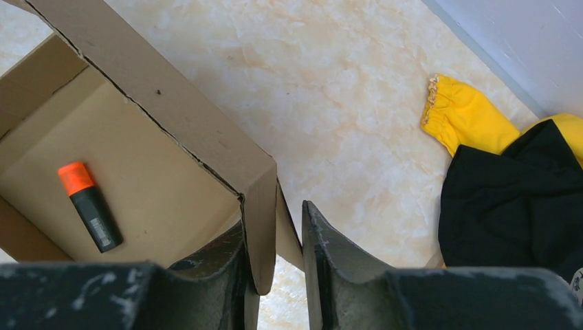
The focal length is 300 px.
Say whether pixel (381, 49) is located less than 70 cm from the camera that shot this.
Yes.
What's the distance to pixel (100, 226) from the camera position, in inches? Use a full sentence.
Pixel (100, 226) lies at roughly 12.9 in from the camera.
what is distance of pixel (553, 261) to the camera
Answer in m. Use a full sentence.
Pixel (553, 261) lies at roughly 0.348 m from the camera.
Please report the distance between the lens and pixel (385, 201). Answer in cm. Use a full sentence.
In this image, the depth of pixel (385, 201) is roughly 38.8 cm.
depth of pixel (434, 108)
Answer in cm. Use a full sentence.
From the viewpoint of this photo, pixel (434, 108) is 38.9 cm away.
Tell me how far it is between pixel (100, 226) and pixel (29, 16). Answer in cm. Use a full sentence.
Pixel (100, 226) and pixel (29, 16) are 27.0 cm apart.
